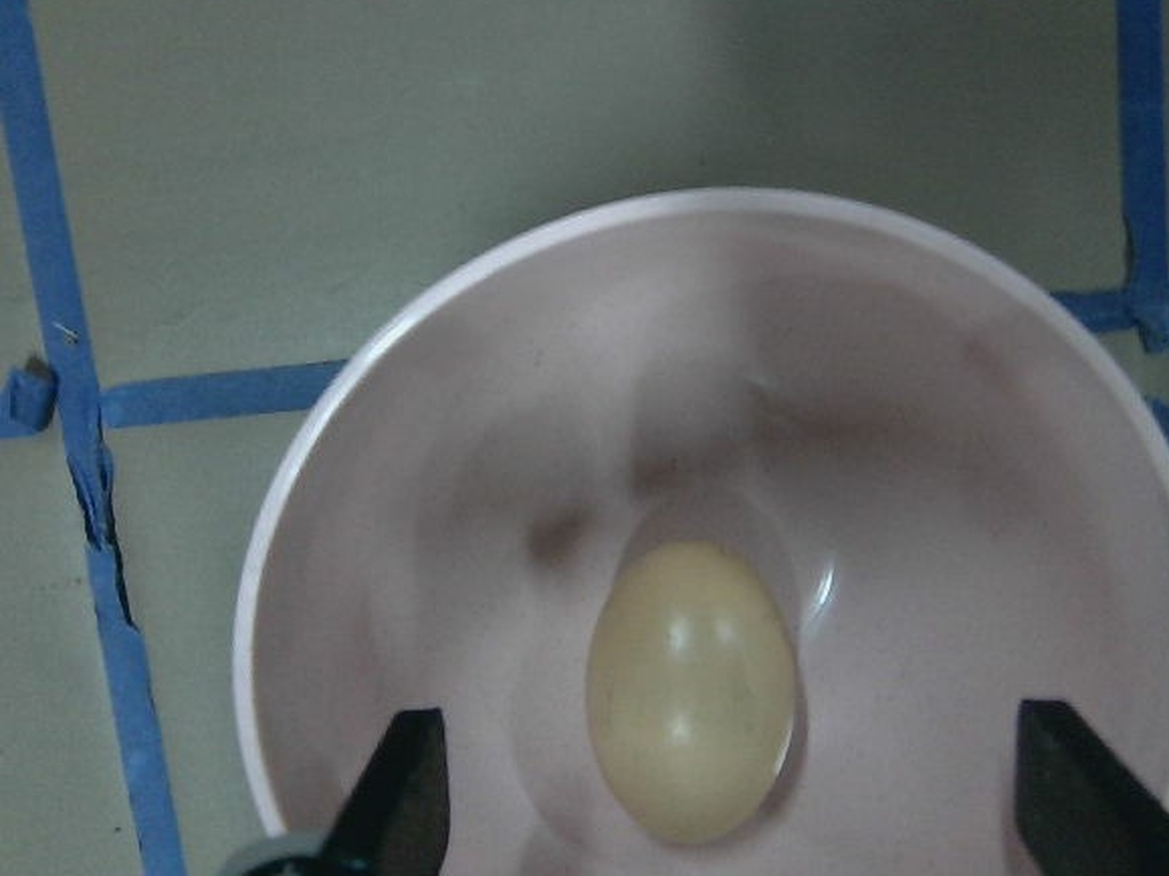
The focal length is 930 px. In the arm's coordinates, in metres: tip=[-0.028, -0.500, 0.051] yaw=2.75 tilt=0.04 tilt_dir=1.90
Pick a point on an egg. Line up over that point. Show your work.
Egg: at (689, 693)
Where the gripper would land: (714, 682)
Gap right in the picture ≈ -0.005 m
Gap up in the picture ≈ -0.002 m
Picture right, in the arm's axes = (cos(yaw), sin(yaw)) = (cos(2.75), sin(2.75)) = (-0.924, 0.382)
Picture up, in the arm's axes = (-sin(yaw), cos(yaw)) = (-0.382, -0.924)
Move = gap right × picture right + gap up × picture up = -0.005 × (-0.924, 0.382) + (-0.002) × (-0.382, -0.924) = (0.005, 0.000) m
New position = tip + move = (-0.028, -0.500) + (0.005, 0.000) = (-0.023, -0.500) m
Length of the move = √(0.005² + 0.000²) = 0.005 m
Already lined up (within 0.02 m)? 0.005 < 0.02, so yes
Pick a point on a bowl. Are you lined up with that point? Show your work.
Bowl: at (804, 382)
Where the gripper would land: (714, 682)
Gap right in the picture ≈ 0.021 m
Gap up in the picture ≈ 0.055 m
Picture right, in the arm's axes = (cos(yaw), sin(yaw)) = (cos(2.75), sin(2.75)) = (-0.924, 0.382)
Picture up, in the arm's axes = (-sin(yaw), cos(yaw)) = (-0.382, -0.924)
Move = gap right × picture right + gap up × picture up = 0.021 × (-0.924, 0.382) + 0.055 × (-0.382, -0.924) = (-0.040, -0.043) m
New position = tip + move = (-0.028, -0.500) + (-0.040, -0.043) = (-0.068, -0.543) m
Length of the move = √((-0.040)² + (-0.043)²) = 0.059 m
Lined up (within 0.02 m)? 0.059 ≥ 0.02, so no
